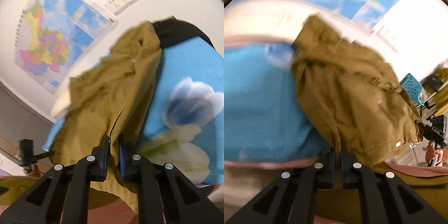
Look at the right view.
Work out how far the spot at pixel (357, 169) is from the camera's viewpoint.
2.7 inches

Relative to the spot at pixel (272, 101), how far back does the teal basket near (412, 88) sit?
25.0 inches

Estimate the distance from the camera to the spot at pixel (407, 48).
22.0 inches

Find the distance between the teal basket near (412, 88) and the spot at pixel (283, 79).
39.6 inches

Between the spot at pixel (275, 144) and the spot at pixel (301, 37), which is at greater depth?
the spot at pixel (301, 37)

